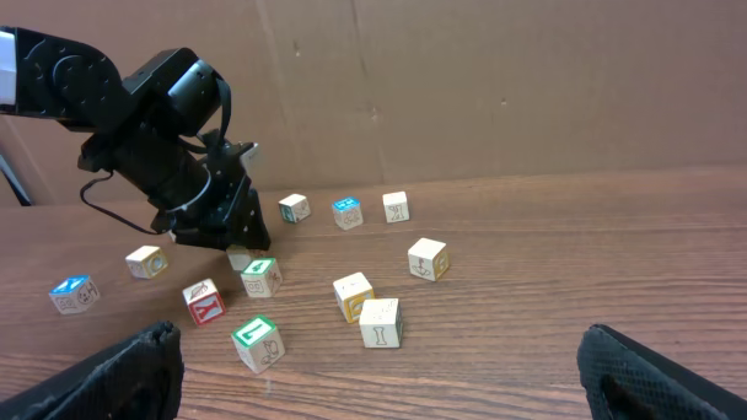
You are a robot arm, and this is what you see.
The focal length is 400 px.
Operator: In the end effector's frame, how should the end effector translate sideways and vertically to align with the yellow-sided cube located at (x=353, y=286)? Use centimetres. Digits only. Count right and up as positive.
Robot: (-3.6, -16.0)
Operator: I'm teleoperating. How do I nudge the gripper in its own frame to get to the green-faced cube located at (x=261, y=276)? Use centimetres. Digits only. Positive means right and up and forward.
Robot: (-13.7, -17.8, 27.2)
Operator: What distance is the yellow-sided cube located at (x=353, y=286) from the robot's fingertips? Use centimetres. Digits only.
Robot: 28.5
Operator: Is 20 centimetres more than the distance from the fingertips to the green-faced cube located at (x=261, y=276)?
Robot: no
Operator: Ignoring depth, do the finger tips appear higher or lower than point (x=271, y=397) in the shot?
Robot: higher
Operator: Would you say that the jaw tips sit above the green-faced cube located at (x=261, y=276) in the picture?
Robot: no
